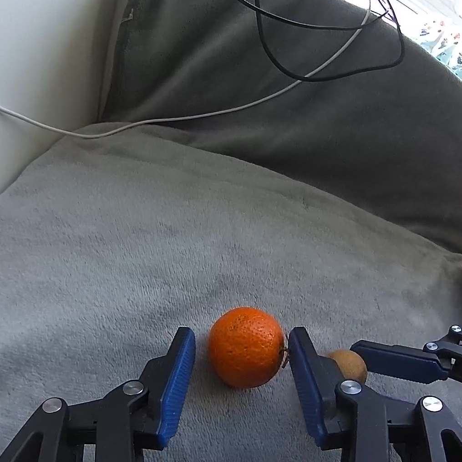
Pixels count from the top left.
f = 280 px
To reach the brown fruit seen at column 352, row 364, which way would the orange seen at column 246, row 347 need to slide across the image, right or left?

right

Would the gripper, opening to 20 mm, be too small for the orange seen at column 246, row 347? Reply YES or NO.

YES

